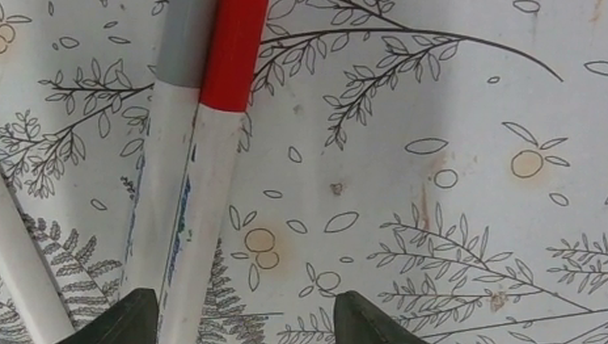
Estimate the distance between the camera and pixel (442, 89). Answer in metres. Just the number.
0.161
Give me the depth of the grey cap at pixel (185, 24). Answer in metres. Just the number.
0.149
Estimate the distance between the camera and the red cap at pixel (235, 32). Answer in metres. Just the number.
0.148
